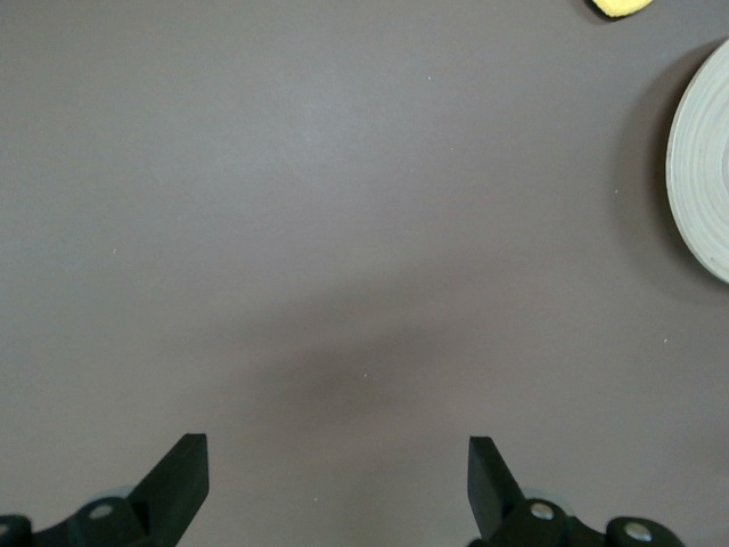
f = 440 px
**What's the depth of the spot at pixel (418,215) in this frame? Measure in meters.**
Close to 0.47 meters.

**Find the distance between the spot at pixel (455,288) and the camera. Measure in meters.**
Looks like 0.49 meters.

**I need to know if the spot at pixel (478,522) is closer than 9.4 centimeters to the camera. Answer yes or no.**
no

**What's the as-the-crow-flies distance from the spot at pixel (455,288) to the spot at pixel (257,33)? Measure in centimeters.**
I'd say 33 centimeters.

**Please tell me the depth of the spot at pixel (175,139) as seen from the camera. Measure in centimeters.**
That's 44 centimeters.

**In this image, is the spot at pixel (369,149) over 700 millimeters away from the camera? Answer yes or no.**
no

